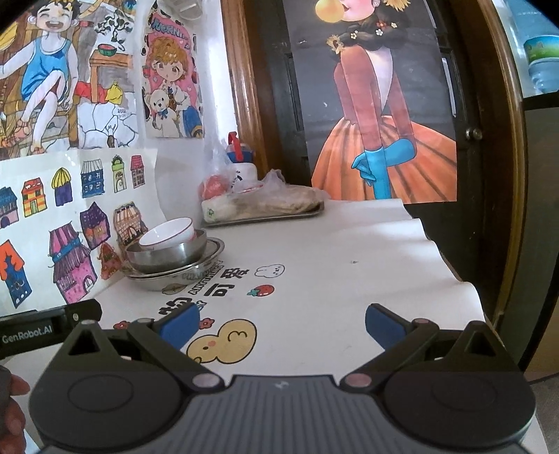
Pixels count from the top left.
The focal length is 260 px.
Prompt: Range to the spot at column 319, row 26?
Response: approx. 73.3 cm

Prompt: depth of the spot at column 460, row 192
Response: approx. 85.2 cm

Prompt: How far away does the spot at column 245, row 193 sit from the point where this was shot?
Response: approx. 59.3 cm

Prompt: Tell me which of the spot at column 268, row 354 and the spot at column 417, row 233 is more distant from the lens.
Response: the spot at column 417, row 233

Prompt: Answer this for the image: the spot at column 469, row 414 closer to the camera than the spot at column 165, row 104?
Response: yep

